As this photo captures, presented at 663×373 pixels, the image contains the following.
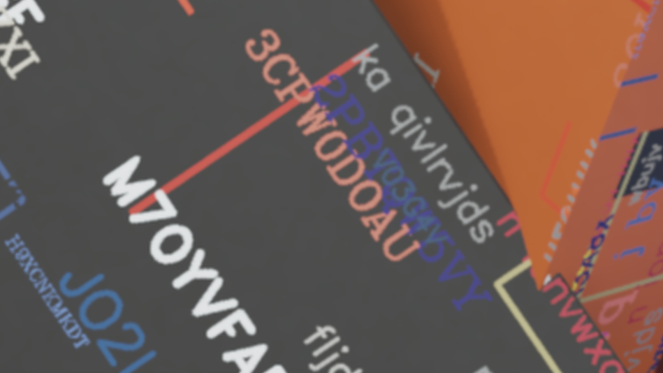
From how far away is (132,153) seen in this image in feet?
1.687

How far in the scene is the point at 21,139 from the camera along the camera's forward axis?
1.687 feet

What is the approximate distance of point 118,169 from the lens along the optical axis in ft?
1.687

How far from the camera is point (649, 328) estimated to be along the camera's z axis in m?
0.555
